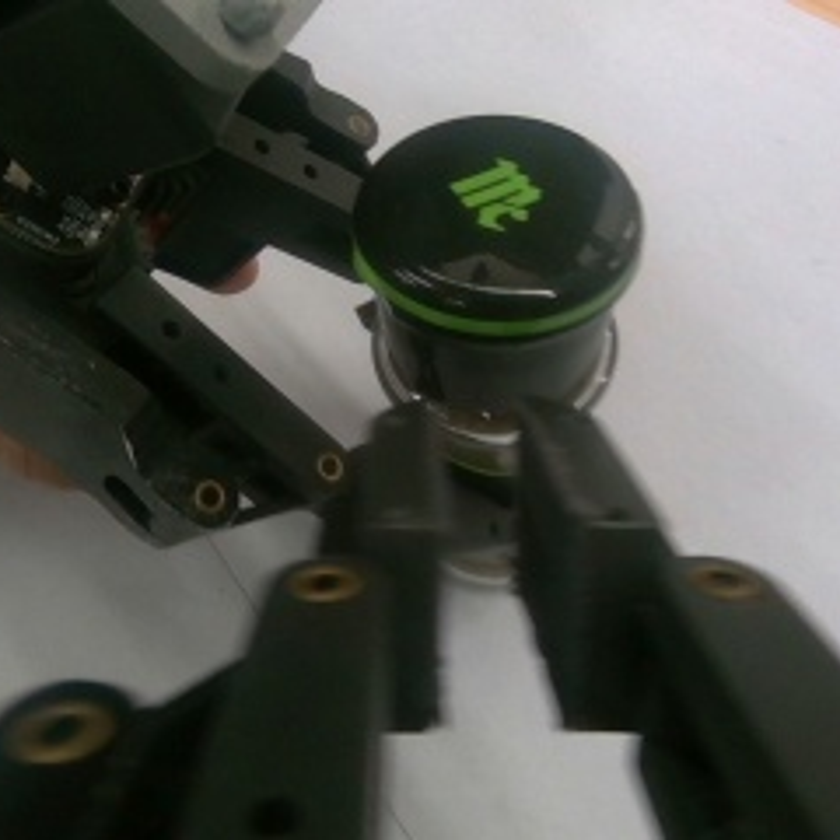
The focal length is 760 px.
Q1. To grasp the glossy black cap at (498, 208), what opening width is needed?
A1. 1.6 in.

